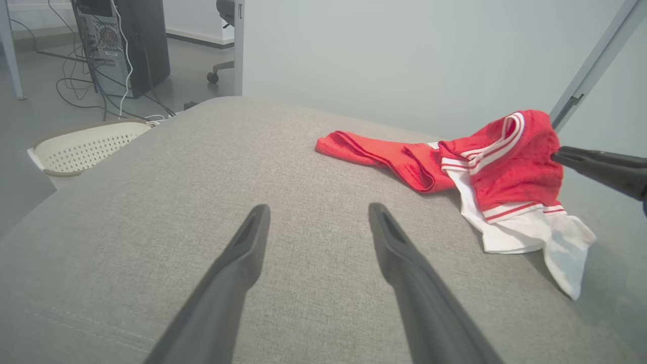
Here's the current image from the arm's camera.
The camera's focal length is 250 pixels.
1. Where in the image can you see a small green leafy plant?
not found
2. Looking at this photo, what's the depth of the computer tower? I need it in centimeters. Leave out the unit.
108.2
